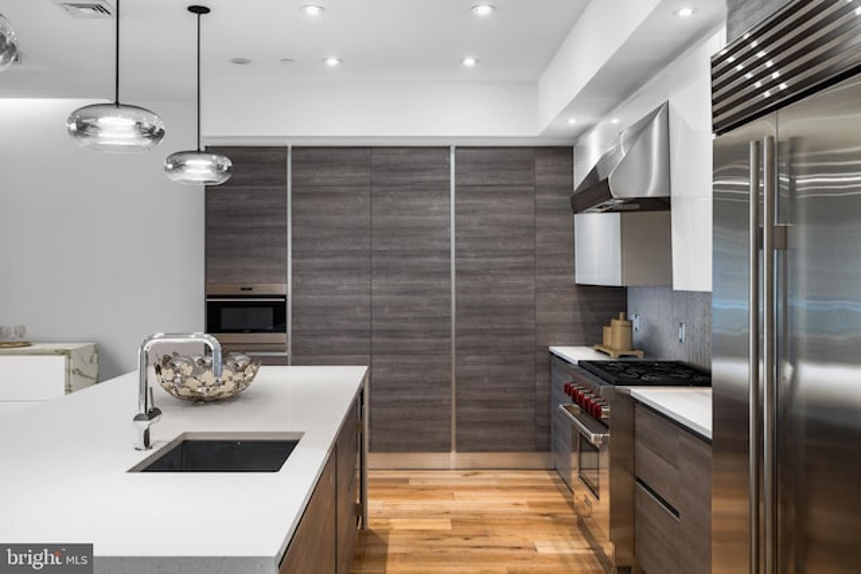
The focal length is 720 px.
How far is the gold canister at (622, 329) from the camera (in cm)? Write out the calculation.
Endpoints: (621, 312), (621, 351)
Physical size ≈ 24.9 cm
Size in the image = 351 - 312 = 39 px
Depth = focal length × physical size / size in the image = 720 × 24.9 / 39 = 459.7 cm
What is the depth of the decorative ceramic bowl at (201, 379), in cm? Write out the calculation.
Endpoints: (153, 371), (258, 372)
Physical size ≈ 38.6 cm
Size in the image = √((258 - 153)² + (372 - 371)²) = 105 px
Depth = focal length × physical size / size in the image = 720 × 38.6 / 105 = 264.7 cm
